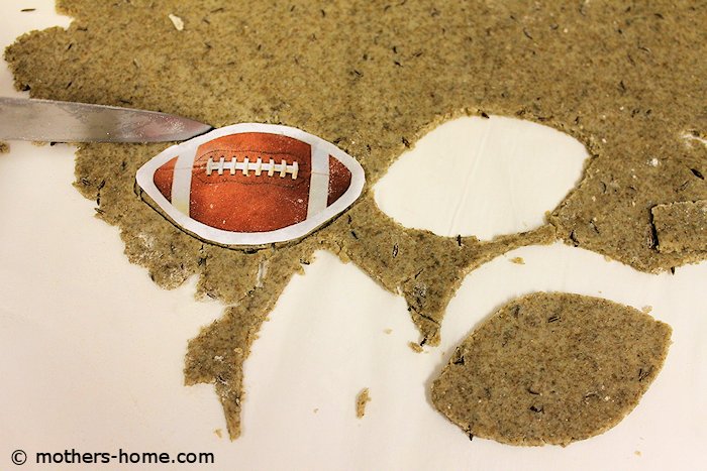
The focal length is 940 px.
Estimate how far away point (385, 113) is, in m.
0.367
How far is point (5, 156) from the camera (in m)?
0.371
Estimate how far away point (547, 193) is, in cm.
36.5
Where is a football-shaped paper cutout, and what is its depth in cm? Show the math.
Pixel: (251, 184)
Endpoints: (140, 186), (363, 182)
Size in the image = √((363 − 140)² + (186 − 182)²) = 223 px
Real size ≈ 8.4 cm
Distance from the camera = focal length × real size / size in the image = 940 × 8.4 / 223 = 35.4 cm
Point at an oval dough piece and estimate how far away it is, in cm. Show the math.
Pixel: (551, 369)
Endpoints: (432, 401), (669, 339)
Size in the image = √((669 − 432)² + (401 − 339)²) = 245 px
Real size ≈ 8.9 cm
Distance from the camera = focal length × real size / size in the image = 940 × 8.9 / 245 = 34.1 cm
